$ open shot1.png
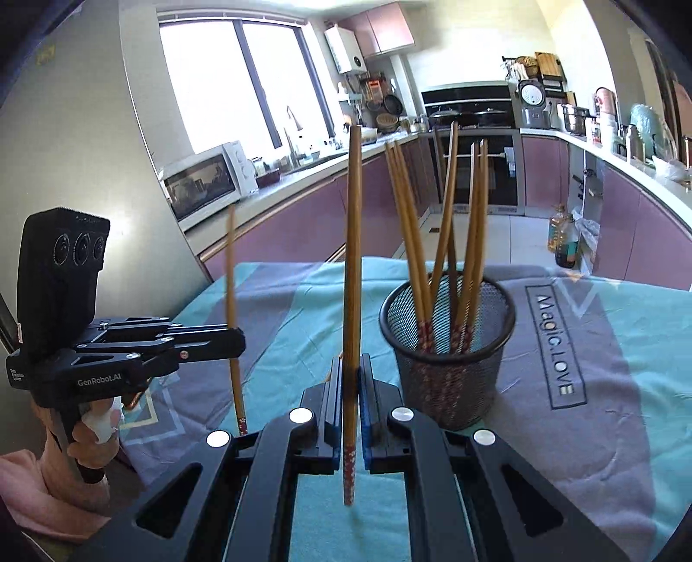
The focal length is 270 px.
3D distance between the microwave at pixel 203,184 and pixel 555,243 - 1.94 m
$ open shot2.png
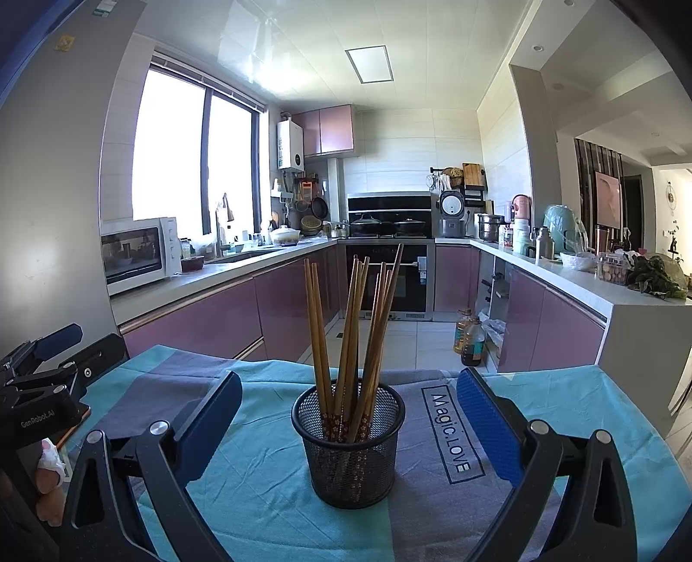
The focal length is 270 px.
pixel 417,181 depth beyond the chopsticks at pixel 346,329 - 2.34 m
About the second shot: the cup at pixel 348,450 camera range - 0.15 m
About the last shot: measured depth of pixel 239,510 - 0.17 m
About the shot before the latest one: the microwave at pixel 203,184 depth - 0.78 m
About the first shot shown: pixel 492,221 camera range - 1.92 m
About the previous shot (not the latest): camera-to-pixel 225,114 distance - 1.18 m
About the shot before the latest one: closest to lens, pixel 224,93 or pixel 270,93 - pixel 224,93
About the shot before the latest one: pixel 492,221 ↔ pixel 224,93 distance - 2.20 m
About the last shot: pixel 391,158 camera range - 2.56 m
